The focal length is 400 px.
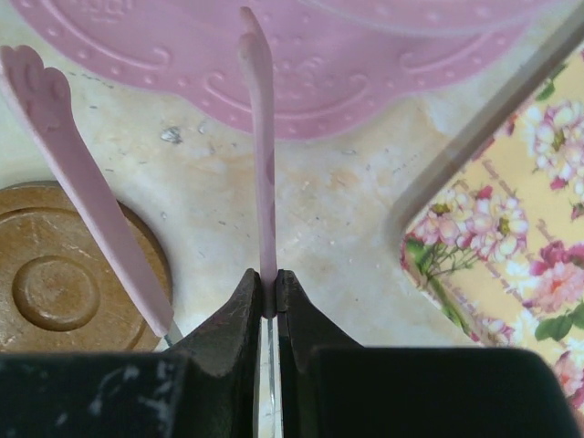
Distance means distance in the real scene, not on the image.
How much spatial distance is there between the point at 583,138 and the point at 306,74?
0.150 metres

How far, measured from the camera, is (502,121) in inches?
7.93

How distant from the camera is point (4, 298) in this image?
0.185 m

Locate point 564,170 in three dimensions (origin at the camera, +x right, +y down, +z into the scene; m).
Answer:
(0.144, -0.026, 0.210)

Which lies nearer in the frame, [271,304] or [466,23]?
[271,304]

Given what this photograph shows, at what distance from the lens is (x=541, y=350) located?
24.2cm

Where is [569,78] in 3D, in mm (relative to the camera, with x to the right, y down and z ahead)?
(138, -70, 197)

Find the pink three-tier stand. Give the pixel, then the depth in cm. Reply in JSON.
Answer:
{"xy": [335, 82], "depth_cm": 17.5}

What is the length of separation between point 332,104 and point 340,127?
11 mm

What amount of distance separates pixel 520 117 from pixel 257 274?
15.8cm

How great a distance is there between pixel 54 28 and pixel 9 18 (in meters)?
0.032

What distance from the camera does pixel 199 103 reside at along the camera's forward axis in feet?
0.543

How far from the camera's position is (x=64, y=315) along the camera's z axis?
19.4 centimetres

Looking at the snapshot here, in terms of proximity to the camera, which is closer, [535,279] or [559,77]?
[559,77]

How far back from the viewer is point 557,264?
225mm

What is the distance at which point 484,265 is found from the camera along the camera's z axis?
22.0 centimetres

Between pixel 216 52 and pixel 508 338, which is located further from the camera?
pixel 508 338

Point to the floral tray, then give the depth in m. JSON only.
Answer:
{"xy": [554, 228], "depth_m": 0.219}

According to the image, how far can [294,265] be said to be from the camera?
8.23 inches
